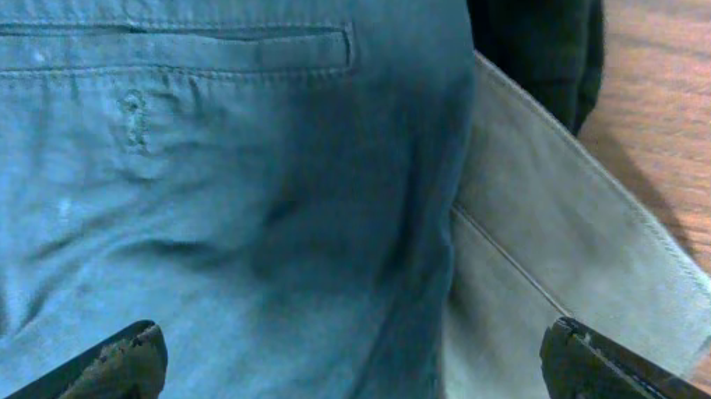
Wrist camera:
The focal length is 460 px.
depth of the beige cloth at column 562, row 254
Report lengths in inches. 5.3
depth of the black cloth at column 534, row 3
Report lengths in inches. 5.7
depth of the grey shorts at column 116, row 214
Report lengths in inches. 5.8
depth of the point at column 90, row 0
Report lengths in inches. 5.5
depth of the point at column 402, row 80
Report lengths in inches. 5.3
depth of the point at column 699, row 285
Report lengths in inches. 5.3
